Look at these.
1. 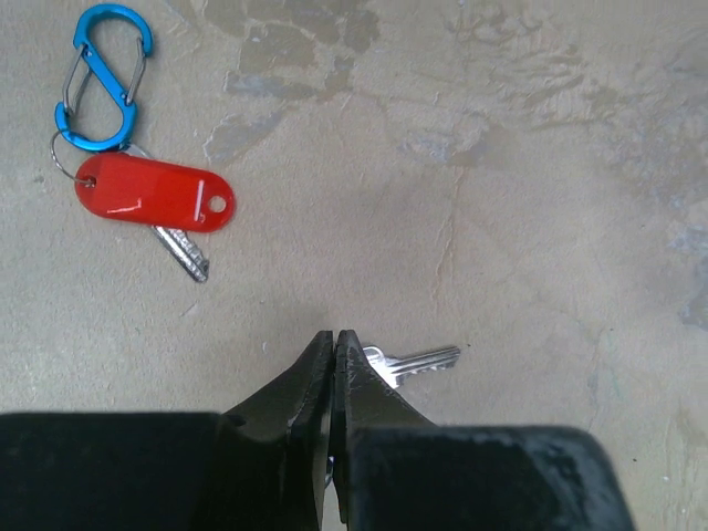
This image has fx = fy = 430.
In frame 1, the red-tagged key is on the left.
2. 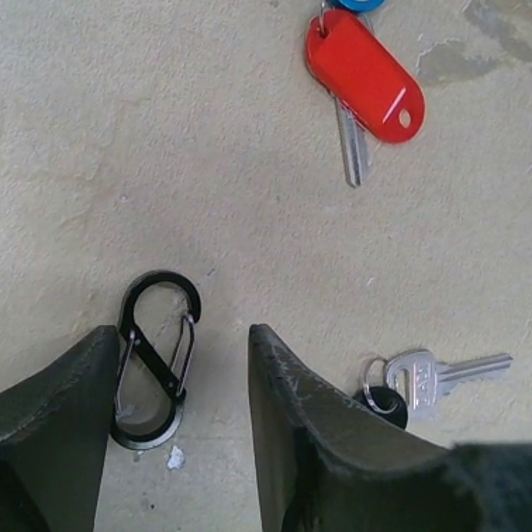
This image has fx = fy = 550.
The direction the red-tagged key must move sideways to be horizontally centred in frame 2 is left.
